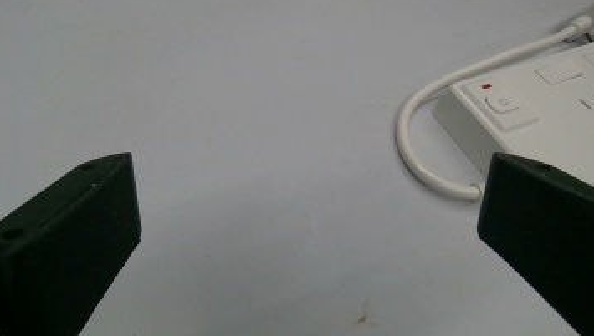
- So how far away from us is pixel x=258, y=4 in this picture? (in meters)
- 0.280 m
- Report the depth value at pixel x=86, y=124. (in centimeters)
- 20.4 cm
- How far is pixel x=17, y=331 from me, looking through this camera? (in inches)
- 2.3 in
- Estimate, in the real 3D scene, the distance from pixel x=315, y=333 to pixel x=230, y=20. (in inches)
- 8.6 in
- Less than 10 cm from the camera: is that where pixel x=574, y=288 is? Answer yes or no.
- yes
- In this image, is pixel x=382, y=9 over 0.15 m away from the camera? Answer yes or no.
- yes
